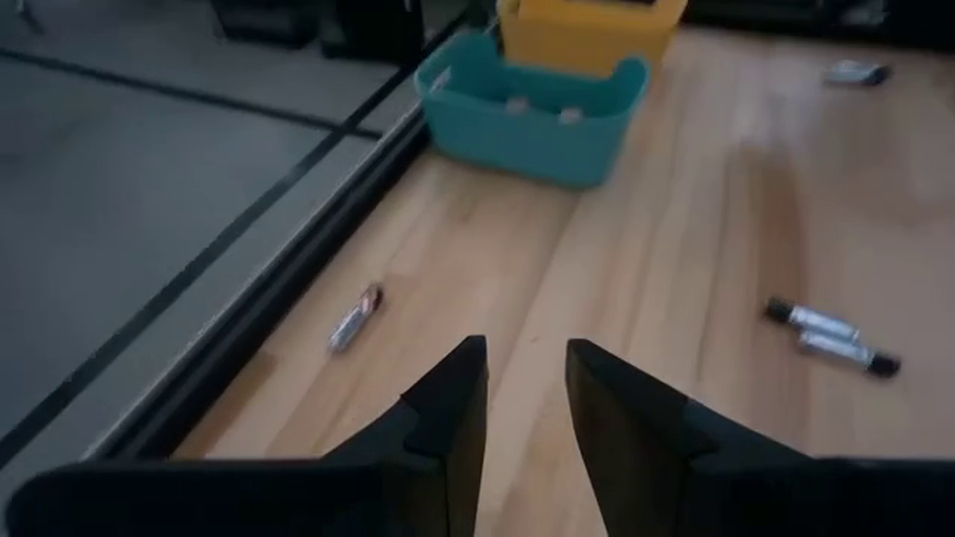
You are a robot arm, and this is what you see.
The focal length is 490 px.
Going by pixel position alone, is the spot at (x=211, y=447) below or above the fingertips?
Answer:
The spot at (x=211, y=447) appears below the fingertips in the picture.
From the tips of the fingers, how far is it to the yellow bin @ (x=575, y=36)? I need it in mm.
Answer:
363 millimeters away.
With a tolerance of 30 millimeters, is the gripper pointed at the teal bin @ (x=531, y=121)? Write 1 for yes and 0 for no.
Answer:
0
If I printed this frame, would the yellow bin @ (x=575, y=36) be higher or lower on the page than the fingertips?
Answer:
In the frame, the yellow bin @ (x=575, y=36) appears higher than the fingertips.
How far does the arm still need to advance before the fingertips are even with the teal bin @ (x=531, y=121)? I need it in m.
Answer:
Still 0.225 meters.
